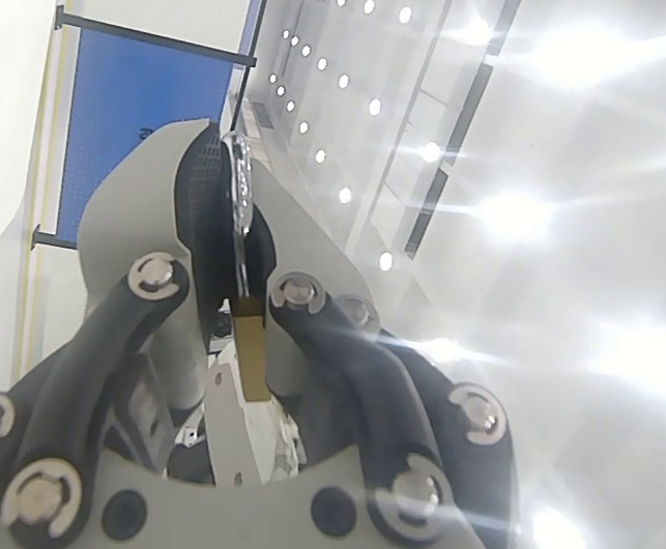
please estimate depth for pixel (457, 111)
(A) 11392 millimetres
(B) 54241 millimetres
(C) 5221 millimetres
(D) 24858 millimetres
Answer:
C
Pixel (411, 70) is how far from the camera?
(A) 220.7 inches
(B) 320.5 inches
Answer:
A
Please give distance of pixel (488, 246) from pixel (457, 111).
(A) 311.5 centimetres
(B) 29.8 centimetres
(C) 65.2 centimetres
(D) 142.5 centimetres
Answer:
D
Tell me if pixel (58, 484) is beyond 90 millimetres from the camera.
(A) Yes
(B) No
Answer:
B
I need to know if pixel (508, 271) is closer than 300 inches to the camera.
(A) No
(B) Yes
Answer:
B
